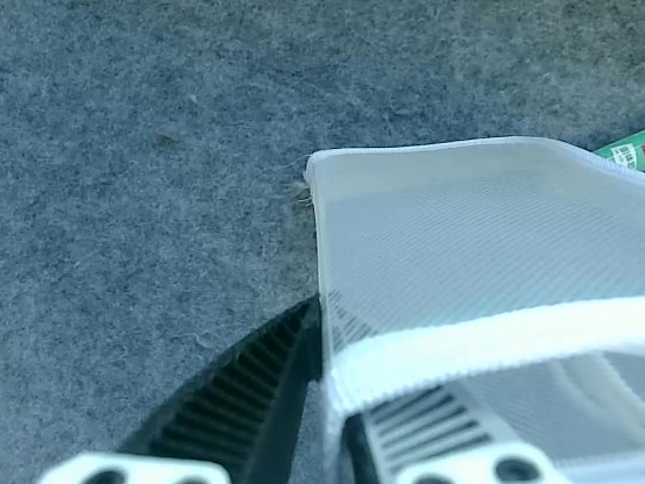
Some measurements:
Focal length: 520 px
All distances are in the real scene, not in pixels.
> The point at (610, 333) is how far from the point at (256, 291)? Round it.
~20 cm.
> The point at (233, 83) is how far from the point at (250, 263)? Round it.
~10 cm.
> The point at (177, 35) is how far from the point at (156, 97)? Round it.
~4 cm.
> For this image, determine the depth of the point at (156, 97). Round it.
~30 cm.
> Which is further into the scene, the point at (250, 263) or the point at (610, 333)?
The point at (250, 263).
